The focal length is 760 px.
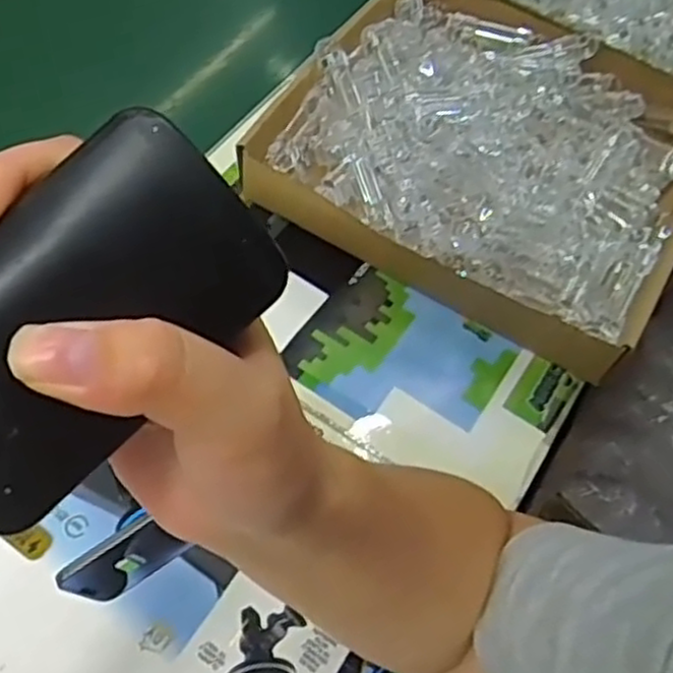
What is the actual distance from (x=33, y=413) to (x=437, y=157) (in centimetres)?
41.3

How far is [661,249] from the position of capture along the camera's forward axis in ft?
1.72

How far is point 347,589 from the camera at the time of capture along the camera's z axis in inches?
11.56

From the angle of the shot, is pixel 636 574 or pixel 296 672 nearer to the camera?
pixel 636 574

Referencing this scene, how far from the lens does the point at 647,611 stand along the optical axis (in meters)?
0.29

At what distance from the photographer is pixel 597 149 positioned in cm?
57.6

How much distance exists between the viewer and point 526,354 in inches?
21.34

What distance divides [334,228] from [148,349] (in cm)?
40.3

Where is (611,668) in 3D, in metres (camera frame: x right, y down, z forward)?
(0.100, 0.120, 0.288)

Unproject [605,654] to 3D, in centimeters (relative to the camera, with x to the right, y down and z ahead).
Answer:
(9.9, 11.7, 29.2)

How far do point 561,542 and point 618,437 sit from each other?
485 millimetres

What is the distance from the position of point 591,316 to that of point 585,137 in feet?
0.53

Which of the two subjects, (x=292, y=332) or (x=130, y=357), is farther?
(x=292, y=332)

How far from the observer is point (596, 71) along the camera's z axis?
2.118 ft

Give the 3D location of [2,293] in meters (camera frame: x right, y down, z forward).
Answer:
(-0.069, -0.009, 0.155)

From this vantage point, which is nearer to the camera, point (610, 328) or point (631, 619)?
point (631, 619)

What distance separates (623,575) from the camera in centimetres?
31.1

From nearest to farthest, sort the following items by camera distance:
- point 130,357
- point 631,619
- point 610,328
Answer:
point 130,357
point 631,619
point 610,328

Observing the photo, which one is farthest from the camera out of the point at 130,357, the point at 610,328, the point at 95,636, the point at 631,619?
the point at 610,328

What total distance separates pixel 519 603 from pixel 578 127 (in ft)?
1.30

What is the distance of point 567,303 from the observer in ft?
1.68

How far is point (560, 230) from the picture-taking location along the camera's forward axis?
52.4cm

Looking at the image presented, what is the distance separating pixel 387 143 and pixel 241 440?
405 millimetres
